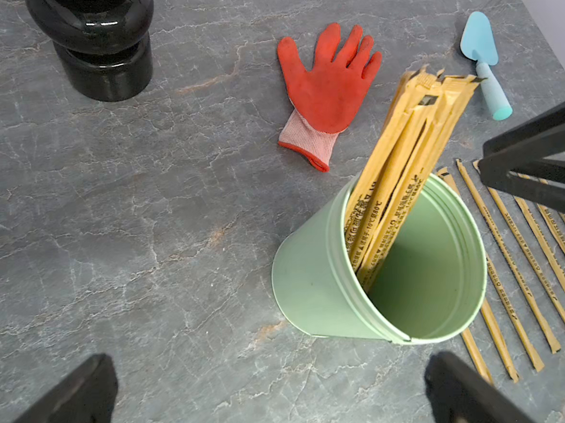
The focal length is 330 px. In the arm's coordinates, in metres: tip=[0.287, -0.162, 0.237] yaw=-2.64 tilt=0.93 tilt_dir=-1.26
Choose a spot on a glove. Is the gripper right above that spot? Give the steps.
Glove: pixel (326, 91)
Going straight down, the gripper lands at: (202, 357)
Gap right in the image ≈ 0.134 m
Gap up in the image ≈ 0.290 m
Image right, in the arm's axes = (cos(yaw), sin(yaw)) = (cos(-2.64), sin(-2.64)) = (-0.877, -0.481)
Image up, in the arm's axes = (-sin(yaw), cos(yaw)) = (0.481, -0.877)
Move = gap right × image right + gap up × image up = 0.134 × (-0.877, -0.481) + 0.290 × (0.481, -0.877) = (0.022, -0.319) m
Target = tip + move = (0.287, -0.162) + (0.022, -0.319) = (0.309, -0.481) m
Distance to move = √(0.022² + (-0.319)²) = 0.320 m
Lined up (within 0.02 m)? 0.320 ≥ 0.02, so no
